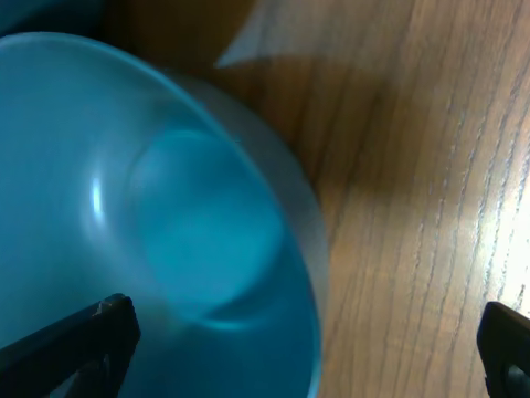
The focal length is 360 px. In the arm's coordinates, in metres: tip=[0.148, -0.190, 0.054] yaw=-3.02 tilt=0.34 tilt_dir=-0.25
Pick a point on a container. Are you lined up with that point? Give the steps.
Container: pixel (135, 195)
Going straight down, the gripper lands at: (350, 235)
Gap right in the image ~ -0.114 m
Gap up in the image ~ 0.008 m
Image right, in the arm's axes = (cos(yaw), sin(yaw)) = (cos(-3.02), sin(-3.02)) = (-0.993, -0.121)
Image up, in the arm's axes = (-sin(yaw), cos(yaw)) = (0.121, -0.993)
Move = gap right * image right + gap up * image up = -0.114 * (-0.993, -0.121) + 0.008 * (0.121, -0.993) = (0.114, 0.006) m
New position = tip + move = (0.148, -0.190) + (0.114, 0.006) = (0.262, -0.184) m
Distance to move = sqrt(0.114**2 + 0.006**2) = 0.114 m
Lined up (within 0.02 m)? 0.114 >= 0.02, so no
